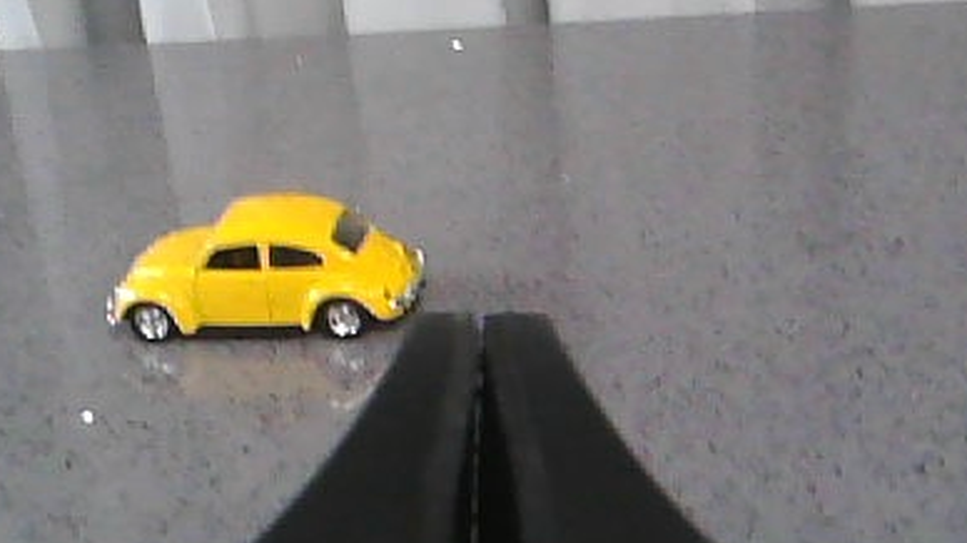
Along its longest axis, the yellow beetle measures 10.3 cm.
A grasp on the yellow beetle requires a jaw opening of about 4.6 cm.
